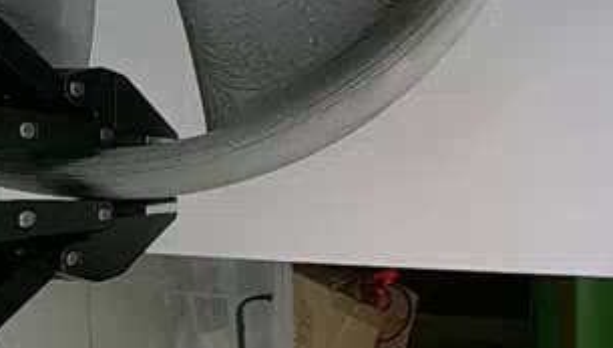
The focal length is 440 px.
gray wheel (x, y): column 326, row 127
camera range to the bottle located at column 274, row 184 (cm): bottle not found
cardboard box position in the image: column 336, row 342
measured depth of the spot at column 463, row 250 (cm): 36.3
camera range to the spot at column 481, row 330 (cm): 121.7
